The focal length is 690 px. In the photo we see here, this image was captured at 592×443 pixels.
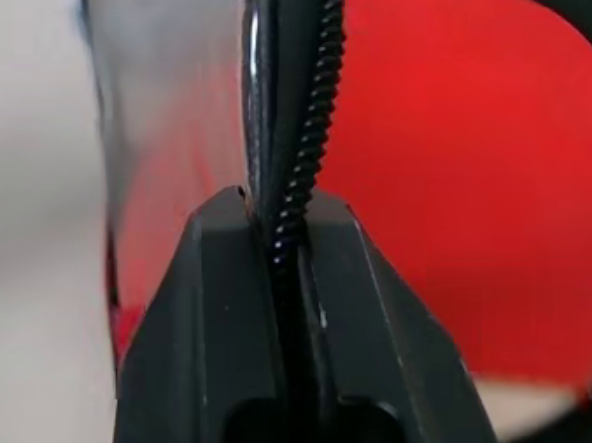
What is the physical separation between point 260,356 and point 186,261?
1.4cm

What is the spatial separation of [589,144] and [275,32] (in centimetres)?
16.2

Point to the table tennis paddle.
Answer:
[480,167]

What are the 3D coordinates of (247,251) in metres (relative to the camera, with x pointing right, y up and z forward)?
(-0.005, -0.003, 0.073)

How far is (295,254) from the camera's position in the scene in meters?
0.075

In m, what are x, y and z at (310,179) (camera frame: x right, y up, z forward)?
(0.001, 0.005, 0.076)

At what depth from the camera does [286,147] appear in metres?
0.074

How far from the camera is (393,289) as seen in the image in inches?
2.87

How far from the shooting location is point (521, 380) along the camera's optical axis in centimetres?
17.8

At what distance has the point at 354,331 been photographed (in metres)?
0.068

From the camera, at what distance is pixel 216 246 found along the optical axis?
0.073 m

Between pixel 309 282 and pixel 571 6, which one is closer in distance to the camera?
pixel 309 282

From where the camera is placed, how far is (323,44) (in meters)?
0.072

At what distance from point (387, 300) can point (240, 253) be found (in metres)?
0.015

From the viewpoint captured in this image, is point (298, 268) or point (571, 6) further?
point (571, 6)

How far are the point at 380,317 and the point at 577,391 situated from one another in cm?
12.1

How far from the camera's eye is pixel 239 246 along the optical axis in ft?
0.242
